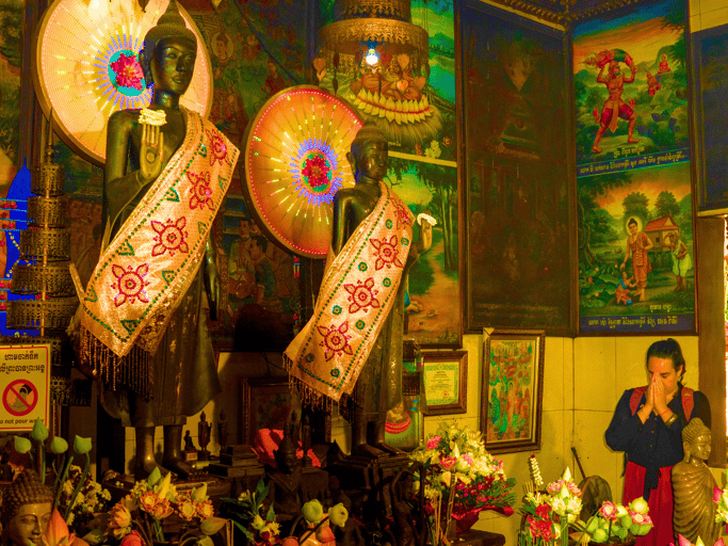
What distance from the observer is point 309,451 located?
5027 mm

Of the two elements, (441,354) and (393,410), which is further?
(441,354)

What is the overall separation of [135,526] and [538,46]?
6.03 metres

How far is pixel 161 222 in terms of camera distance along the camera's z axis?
4.08m

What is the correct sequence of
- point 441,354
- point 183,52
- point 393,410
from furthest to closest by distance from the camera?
point 441,354
point 393,410
point 183,52

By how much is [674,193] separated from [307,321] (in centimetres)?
381

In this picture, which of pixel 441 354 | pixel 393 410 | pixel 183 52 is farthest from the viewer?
pixel 441 354

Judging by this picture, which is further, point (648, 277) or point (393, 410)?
point (648, 277)

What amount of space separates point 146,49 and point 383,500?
99.0 inches

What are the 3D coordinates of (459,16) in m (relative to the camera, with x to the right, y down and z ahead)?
(0.78, -2.10, 7.45)

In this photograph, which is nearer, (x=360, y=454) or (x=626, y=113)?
(x=360, y=454)

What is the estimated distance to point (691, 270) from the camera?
7466 mm

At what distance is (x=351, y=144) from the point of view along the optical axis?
557 cm

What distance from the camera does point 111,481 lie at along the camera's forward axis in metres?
4.11

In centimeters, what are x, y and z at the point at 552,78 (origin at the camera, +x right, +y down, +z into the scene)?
(171, -176, 824)

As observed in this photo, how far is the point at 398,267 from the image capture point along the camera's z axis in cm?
503

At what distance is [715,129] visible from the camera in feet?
24.3

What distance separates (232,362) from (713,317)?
3.99 metres

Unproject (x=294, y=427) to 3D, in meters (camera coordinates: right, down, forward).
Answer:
(-0.35, 0.79, 4.64)

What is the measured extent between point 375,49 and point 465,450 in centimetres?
282

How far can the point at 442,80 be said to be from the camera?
7282 millimetres

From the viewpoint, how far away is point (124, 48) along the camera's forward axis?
16.8 ft

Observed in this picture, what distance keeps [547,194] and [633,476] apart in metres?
2.51
